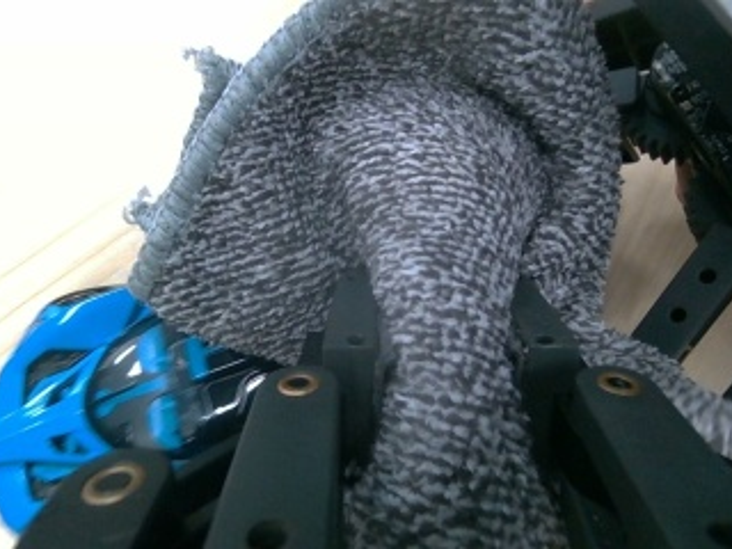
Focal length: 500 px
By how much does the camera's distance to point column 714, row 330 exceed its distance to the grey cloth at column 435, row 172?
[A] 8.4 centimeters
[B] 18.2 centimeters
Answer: A
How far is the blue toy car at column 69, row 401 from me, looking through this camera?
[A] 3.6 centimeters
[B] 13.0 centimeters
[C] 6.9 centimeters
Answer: B
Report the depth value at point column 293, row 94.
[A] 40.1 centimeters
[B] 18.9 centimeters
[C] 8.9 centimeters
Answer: C
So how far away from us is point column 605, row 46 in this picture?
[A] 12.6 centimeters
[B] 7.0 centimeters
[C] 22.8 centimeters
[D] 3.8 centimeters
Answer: A
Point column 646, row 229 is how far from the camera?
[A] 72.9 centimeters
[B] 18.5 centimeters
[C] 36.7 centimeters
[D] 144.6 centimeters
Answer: B
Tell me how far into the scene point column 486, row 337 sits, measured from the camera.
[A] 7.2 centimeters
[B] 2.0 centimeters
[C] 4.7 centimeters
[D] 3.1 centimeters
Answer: A
